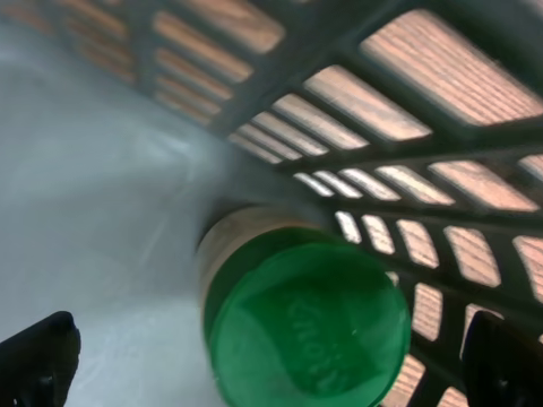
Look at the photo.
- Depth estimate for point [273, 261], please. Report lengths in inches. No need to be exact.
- Roughly 4 in from the viewpoint.
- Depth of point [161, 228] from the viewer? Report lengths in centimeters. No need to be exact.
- Its depth is about 18 cm.
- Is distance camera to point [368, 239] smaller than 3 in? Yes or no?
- No.
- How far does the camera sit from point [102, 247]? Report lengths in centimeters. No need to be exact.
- About 17 cm from the camera.
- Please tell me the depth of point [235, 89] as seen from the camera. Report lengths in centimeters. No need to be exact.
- Roughly 11 cm.
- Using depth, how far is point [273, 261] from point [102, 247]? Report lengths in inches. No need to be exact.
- About 4 in.
